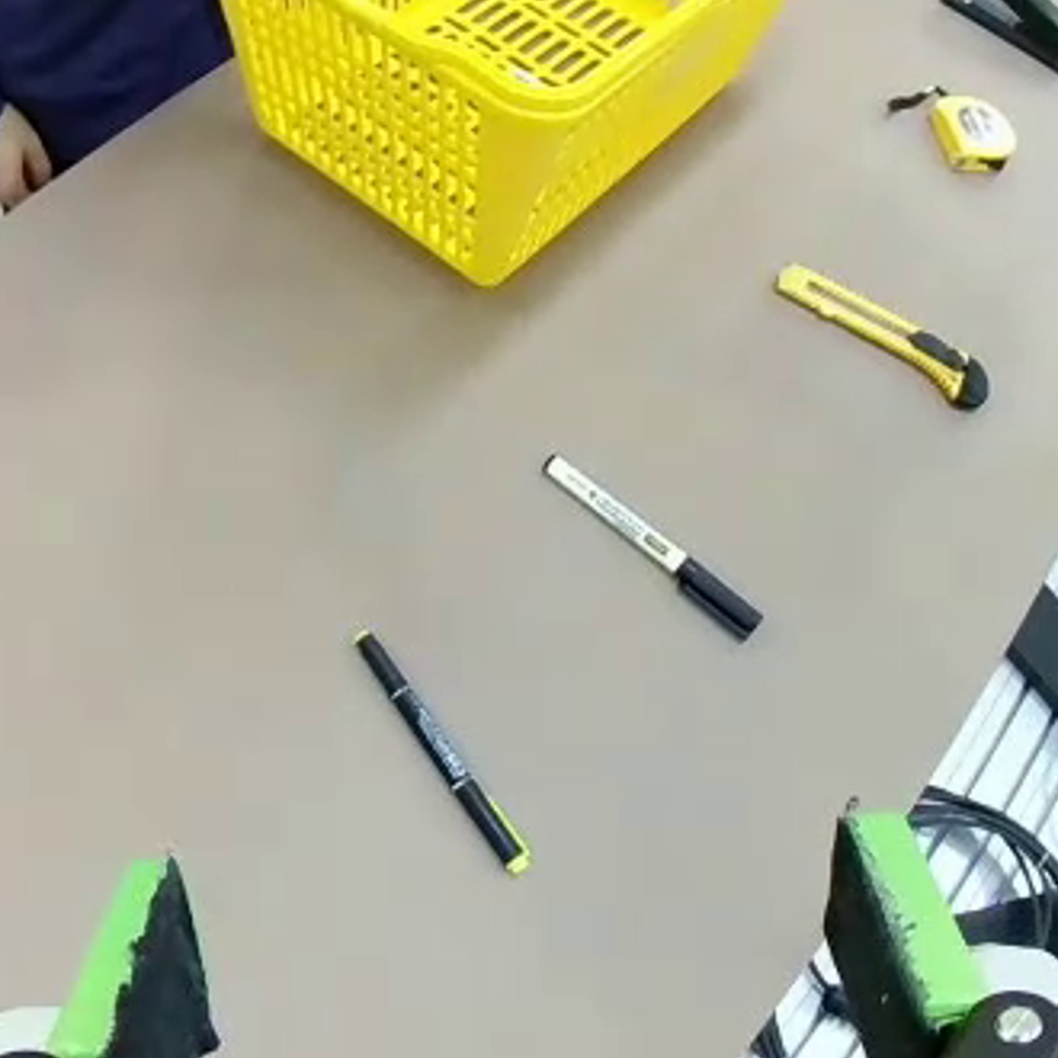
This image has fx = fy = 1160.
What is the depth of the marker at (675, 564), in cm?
59.5
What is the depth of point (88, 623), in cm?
54.4
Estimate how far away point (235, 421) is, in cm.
60.0
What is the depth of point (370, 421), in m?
0.61
